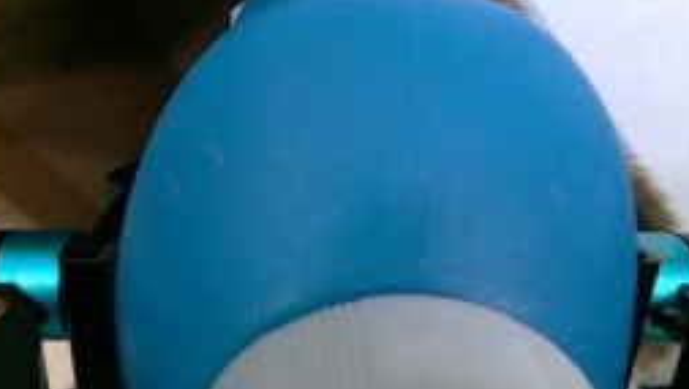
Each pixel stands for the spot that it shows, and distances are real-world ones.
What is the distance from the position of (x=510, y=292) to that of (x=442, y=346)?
18mm

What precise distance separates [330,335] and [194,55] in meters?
0.214

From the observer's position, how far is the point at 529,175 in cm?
8.0

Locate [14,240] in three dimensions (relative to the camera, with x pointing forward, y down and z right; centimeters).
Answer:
(9.3, 0.8, -5.5)

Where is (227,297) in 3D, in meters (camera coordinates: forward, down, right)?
(0.074, 0.013, -0.015)

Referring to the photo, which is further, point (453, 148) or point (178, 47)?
point (178, 47)

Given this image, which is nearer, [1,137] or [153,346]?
[153,346]

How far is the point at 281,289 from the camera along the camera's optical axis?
0.072 meters

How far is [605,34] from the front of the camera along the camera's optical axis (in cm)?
26.6

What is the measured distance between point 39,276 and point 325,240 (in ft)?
0.160

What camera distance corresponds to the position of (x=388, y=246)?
7.4cm

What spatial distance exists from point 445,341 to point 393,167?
0.023 meters

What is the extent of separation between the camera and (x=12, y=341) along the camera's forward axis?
0.071 metres

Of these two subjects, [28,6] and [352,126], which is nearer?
[352,126]

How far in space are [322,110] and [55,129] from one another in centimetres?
9.6

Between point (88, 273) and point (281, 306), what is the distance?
1.43 inches

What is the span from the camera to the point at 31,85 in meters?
0.145

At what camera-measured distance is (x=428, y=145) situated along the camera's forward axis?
0.077 meters

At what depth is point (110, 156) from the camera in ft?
0.523

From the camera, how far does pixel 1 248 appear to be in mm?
91

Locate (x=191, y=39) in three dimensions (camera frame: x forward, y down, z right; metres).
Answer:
(0.251, -0.067, -0.067)

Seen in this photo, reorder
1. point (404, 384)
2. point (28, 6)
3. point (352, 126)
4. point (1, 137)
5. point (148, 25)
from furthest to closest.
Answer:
point (148, 25), point (28, 6), point (1, 137), point (352, 126), point (404, 384)

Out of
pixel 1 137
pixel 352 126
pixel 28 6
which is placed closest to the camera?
pixel 352 126
